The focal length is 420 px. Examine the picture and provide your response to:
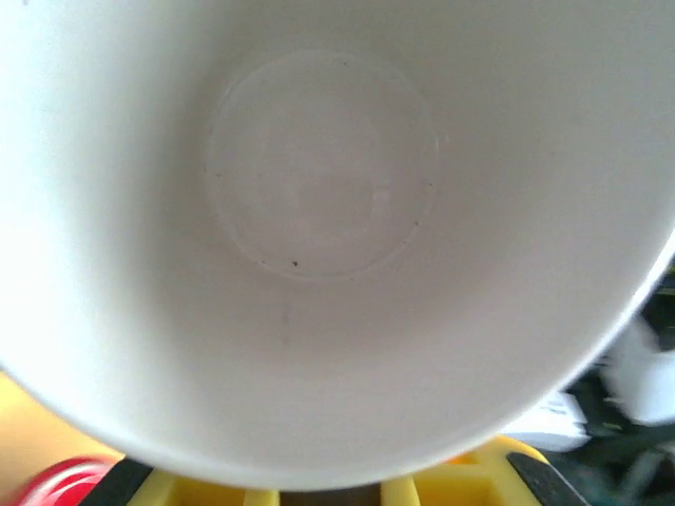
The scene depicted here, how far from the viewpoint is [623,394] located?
1.454 feet

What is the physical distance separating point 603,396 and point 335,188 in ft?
1.672

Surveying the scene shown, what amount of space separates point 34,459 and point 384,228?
0.335 metres

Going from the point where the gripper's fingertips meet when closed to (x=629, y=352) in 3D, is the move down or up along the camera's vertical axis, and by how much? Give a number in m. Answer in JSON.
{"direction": "down", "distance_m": 0.059}

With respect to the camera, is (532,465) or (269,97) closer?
(532,465)

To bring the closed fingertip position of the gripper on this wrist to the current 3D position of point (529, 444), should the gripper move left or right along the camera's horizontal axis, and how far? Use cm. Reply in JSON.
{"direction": "right", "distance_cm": 21.8}

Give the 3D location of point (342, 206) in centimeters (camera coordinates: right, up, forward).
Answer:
(0.4, 1.5, 12.6)

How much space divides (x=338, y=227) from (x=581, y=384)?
506 millimetres

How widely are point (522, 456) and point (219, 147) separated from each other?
10.7cm

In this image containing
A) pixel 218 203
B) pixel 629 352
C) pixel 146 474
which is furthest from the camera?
pixel 629 352

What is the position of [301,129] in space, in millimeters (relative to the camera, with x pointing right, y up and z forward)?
(-9, 39, 126)

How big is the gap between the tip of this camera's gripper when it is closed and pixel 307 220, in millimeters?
56

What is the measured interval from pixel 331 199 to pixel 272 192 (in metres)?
0.018

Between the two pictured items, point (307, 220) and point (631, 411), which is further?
point (631, 411)

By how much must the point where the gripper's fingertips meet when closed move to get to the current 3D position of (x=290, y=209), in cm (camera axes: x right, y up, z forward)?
(-1.3, 4.9, 3.2)

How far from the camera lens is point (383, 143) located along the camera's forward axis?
0.411 ft

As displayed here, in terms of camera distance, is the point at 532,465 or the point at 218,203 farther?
the point at 218,203

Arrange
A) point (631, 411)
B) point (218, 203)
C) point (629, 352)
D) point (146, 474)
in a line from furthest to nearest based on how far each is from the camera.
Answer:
point (631, 411) → point (629, 352) → point (218, 203) → point (146, 474)

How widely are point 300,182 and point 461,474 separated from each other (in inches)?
3.57

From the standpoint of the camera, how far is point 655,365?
366 mm

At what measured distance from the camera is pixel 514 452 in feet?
0.205

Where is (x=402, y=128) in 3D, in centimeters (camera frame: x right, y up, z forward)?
(2.1, 3.8, 12.4)

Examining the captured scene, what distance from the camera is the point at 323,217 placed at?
0.126 metres

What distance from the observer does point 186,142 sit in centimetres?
11.3

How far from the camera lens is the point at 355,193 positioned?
0.126 metres

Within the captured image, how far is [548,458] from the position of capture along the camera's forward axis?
0.470 meters

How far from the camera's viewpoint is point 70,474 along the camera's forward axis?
0.254m
